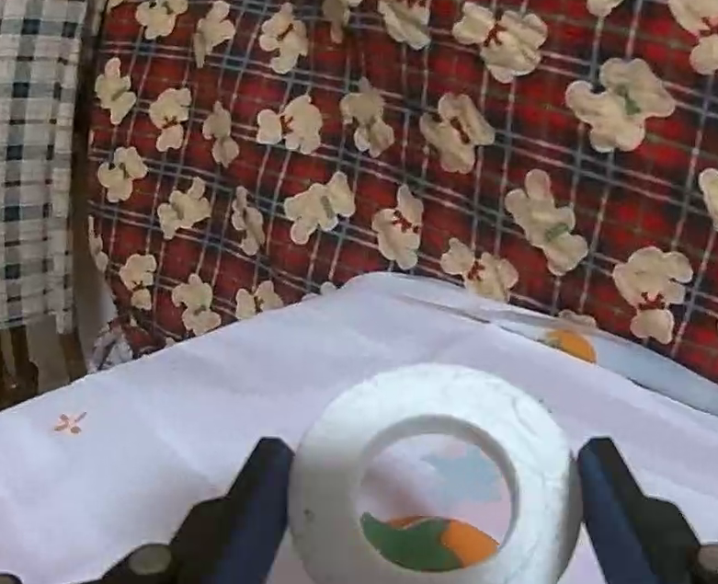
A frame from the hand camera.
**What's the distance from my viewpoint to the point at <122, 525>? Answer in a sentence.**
Its depth is about 8 in.

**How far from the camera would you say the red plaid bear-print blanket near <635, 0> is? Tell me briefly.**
Maybe 13 in.

